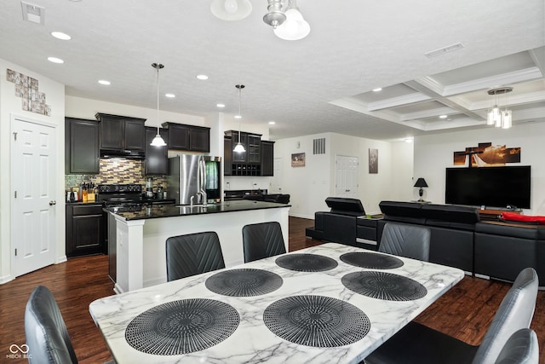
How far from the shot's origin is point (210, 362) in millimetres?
898

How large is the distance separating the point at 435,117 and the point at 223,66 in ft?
18.7

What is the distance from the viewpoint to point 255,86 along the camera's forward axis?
14.4 feet

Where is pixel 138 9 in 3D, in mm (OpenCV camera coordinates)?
(-1178, -1511, 2414)

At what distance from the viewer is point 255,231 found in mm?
2457

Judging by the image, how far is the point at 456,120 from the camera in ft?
24.0

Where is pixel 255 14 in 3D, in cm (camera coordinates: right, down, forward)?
(-15, -150, 247)

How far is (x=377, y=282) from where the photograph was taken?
1.60 metres

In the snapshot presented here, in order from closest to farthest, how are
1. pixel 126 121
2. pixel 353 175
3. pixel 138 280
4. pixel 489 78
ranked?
pixel 138 280, pixel 489 78, pixel 126 121, pixel 353 175

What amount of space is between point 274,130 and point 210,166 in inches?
110

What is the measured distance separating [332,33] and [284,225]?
9.05 feet

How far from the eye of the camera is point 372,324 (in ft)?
3.75

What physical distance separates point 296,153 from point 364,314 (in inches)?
332

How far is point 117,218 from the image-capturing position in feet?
10.4

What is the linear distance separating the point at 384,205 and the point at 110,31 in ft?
13.8

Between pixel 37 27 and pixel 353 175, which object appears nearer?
pixel 37 27

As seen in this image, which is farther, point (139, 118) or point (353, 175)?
point (353, 175)

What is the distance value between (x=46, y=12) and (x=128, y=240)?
224 centimetres

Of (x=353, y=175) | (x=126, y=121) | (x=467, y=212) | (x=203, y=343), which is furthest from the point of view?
(x=353, y=175)

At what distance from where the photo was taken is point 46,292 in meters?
1.08

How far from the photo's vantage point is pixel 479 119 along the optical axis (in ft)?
22.1

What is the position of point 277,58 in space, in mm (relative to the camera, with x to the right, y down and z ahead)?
(57, -1511, 3363)

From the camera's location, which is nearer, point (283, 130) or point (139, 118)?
point (139, 118)
